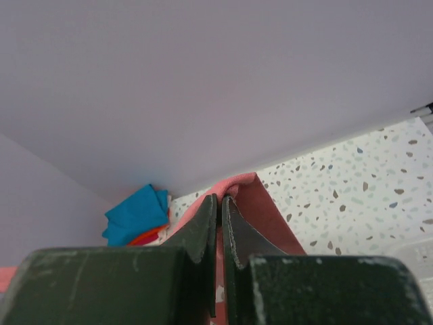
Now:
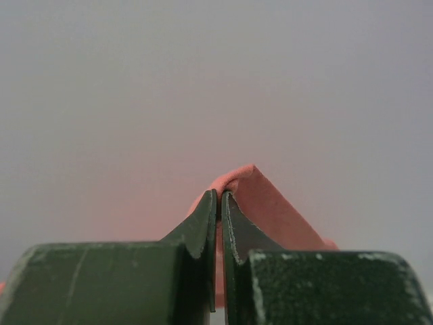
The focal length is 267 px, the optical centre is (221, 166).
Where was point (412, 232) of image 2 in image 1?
[377, 56]
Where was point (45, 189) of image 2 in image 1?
[71, 56]
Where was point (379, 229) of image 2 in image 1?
[350, 56]
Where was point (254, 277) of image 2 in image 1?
on the gripper
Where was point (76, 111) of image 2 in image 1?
out of view
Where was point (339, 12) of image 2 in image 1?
out of view
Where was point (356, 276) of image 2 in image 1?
on the gripper
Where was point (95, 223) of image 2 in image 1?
[118, 83]
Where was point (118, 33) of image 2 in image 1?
out of view
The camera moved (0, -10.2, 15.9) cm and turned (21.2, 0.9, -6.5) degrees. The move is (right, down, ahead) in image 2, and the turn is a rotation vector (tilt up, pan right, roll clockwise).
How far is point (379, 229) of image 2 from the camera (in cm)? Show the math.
Same point in image 1: (350, 56)
Lens distortion: small
With the camera's turn undone = (350, 56) rotated by (-21.2, -0.9, 6.5) degrees = (342, 174)
Disparity in y = 174 − 229 = -55 px
Pixels from centre = 174 − 166 = 8 px
Depth = (focal length × move down − pixels from centre × move ahead) ÷ disparity = (267 × (-10.2) − 8 × 15.9) ÷ (-55) = (-2723.4 − 127.2) ÷ (-55) = -2850.6 ÷ (-55) = 51.8 cm
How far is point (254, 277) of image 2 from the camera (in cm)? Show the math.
Same point in image 1: it moves with the camera, so can't triangulate
Depth ≈ 3.4 cm
